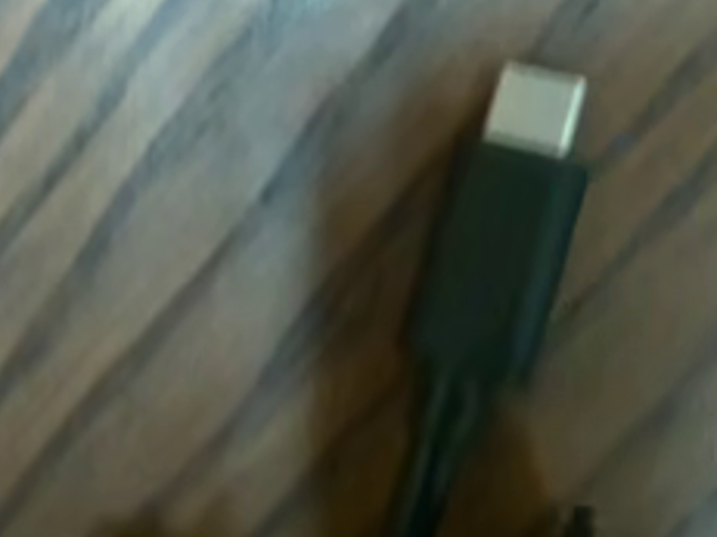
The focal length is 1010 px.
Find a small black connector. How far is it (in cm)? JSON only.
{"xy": [498, 249], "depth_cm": 8.9}
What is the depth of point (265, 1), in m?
0.10
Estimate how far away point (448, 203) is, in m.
0.09
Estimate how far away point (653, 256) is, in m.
0.09
